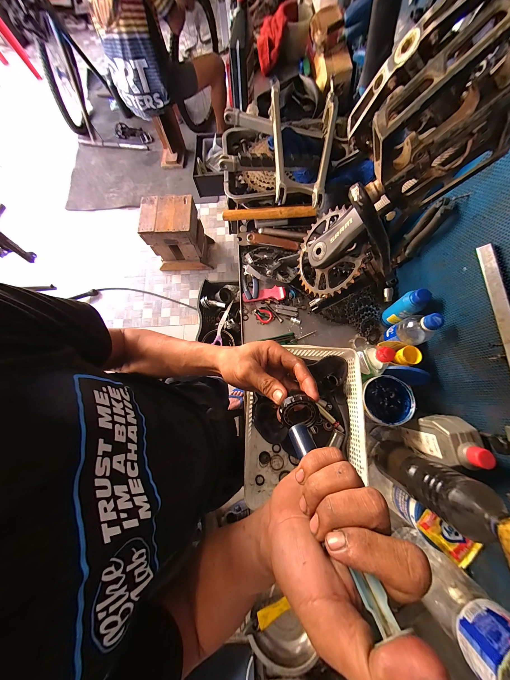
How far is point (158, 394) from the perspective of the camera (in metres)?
0.381

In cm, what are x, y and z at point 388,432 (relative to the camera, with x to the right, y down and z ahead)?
(31.9, 22.0, 52.0)

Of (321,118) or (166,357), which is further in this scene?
(321,118)

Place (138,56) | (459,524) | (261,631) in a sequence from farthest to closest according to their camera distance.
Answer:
1. (138,56)
2. (261,631)
3. (459,524)

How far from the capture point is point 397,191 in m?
0.193

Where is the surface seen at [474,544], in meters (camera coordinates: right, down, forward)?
(0.389, 0.364, 0.386)

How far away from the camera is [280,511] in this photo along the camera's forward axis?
18.9 centimetres

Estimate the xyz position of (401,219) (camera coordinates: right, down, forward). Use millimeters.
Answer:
(355, -293, 528)

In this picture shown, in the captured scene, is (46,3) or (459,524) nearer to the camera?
(459,524)

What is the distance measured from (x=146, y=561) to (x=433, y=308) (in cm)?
60.7

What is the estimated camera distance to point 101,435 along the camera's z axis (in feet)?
0.685

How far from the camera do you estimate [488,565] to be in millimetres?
392

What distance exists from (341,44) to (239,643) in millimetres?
2119

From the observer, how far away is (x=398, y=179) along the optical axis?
0.592ft

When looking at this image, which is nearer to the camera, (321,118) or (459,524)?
(459,524)

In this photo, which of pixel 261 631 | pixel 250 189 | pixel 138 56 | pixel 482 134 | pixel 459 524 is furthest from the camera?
pixel 138 56

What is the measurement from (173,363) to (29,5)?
7.549 ft

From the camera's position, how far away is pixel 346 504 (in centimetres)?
14.9

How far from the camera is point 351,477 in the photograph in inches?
6.38

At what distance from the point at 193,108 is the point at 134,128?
53.5cm

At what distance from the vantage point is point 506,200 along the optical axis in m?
0.331

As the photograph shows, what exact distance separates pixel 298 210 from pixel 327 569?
68.7 centimetres

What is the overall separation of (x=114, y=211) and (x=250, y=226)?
1655 millimetres
